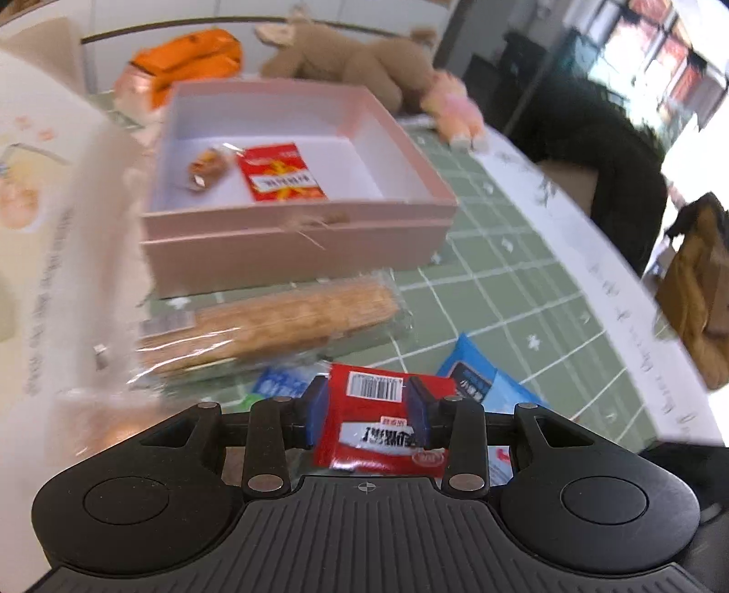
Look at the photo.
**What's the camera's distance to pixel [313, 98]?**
Roughly 30.0 cm.

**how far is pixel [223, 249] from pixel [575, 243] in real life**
About 41.6 cm, straight-line.

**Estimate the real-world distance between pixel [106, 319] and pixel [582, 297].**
It's about 42.6 cm.

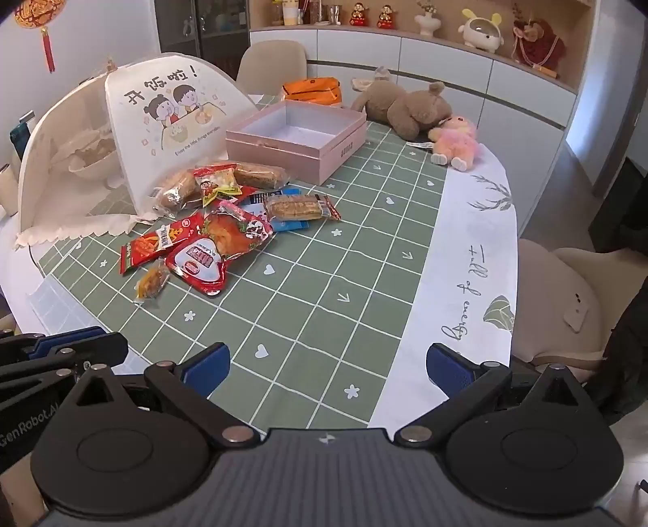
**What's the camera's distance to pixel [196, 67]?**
Roughly 48.9 cm.

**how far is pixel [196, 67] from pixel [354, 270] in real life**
About 54.8 cm, straight-line.

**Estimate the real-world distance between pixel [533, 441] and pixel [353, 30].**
It's about 156.7 cm.

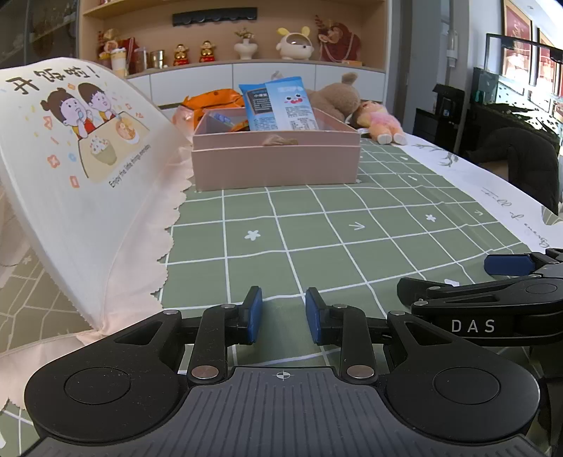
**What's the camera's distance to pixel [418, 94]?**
Roughly 246.6 cm.

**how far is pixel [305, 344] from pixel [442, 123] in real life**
About 232.1 cm, straight-line.

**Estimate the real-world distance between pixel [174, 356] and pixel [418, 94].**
It's about 333.4 cm.

